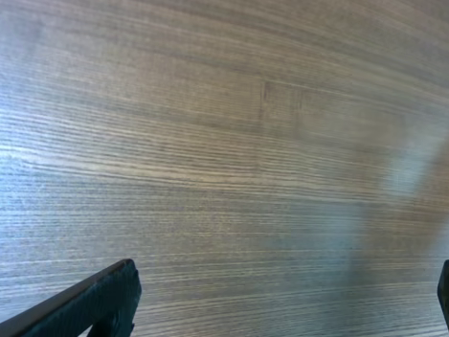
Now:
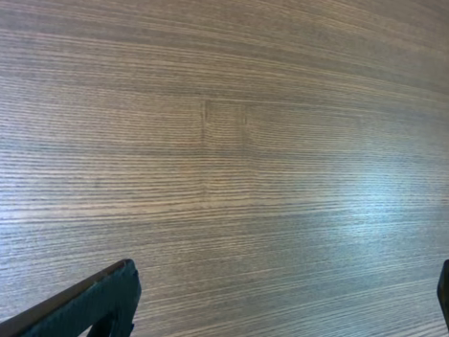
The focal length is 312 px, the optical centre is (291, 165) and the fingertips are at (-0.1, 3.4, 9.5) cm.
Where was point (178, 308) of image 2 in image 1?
[223, 275]
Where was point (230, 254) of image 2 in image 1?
[274, 230]
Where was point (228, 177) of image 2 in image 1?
[279, 157]
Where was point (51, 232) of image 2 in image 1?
[119, 187]
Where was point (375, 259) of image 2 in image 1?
[405, 255]
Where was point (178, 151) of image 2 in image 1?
[236, 127]
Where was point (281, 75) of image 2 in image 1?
[337, 65]
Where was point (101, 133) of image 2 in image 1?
[170, 100]
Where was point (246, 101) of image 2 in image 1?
[302, 86]
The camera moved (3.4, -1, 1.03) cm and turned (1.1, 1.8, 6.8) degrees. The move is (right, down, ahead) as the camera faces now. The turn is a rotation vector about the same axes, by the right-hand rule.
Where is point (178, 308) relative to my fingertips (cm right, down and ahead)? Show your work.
Match in image 1: (223, 275)
Lens distortion: small
Without the rotation = (223, 275) rotated by (-1.1, -1.8, -6.8) degrees = (226, 291)
Shift in x = 226 - 178 = 48 px
Pixels from centre = 226 - 291 = -65 px
Depth = (focal length * move right - pixels from centre * move ahead) / shift = (312 * 3.4 - (-65) * 1.03) / 48 = (1060.8 - (-66.95)) / 48 = 1127.75 / 48 = 23.5 cm
Right of the camera ≈ -8.6 cm
Down from the camera ≈ 10.9 cm
From the fingertips = (right, down, depth) - fingertips = (-8.6, 10.9, 23.5) - (-0.1, 3.4, 9.5) = (-8.5, 7.5, 14.0) cm
Between the fingers? no
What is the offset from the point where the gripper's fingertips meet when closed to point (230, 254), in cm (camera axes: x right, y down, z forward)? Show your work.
Match in image 1: (274, 230)
Lens distortion: small
Without the rotation = (274, 230) rotated by (-1.1, -1.8, -6.8) degrees = (272, 239)
Shift in x = 272 - 230 = 42 px
Pixels from centre = 272 - 291 = -19 px
Depth = (focal length * move right - pixels from centre * move ahead) / shift = (312 * 3.4 - (-19) * 1.03) / 42 = (1060.8 - (-19.57)) / 42 = 1080.37 / 42 = 25.7 cm
Right of the camera = (x - centre x) * depth / focal length = (230 - 291) * 25.7 / 312 = -5.0 cm
Down from the camera = (y - centre y) * depth / focal length = (254 - 165) * 25.7 / 312 = 7.3 cm
From the fingertips = (right, down, depth) - fingertips = (-5.0, 7.3, 25.7) - (-0.1, 3.4, 9.5) = (-4.9, 3.9, 16.2) cm
Between the fingers? no
